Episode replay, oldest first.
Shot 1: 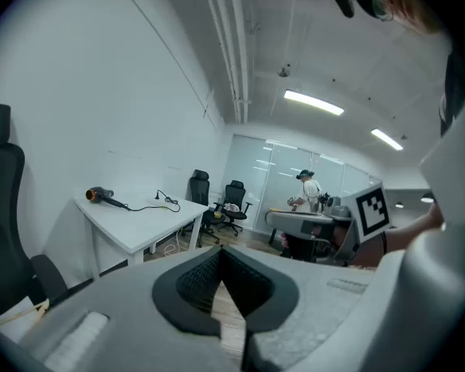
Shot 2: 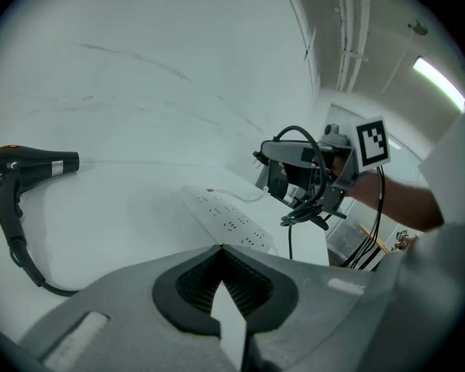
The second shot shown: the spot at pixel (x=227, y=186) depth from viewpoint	0.46m
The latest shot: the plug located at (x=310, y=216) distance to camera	0.13m
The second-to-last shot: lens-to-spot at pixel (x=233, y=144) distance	3.14m
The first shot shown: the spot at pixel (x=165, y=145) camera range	1.14m
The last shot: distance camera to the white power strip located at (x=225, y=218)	0.22m
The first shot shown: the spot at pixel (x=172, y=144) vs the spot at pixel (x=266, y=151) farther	the spot at pixel (x=266, y=151)
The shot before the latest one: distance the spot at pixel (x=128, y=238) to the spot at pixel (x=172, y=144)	1.20m
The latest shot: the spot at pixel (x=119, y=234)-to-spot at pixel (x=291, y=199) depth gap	1.53m
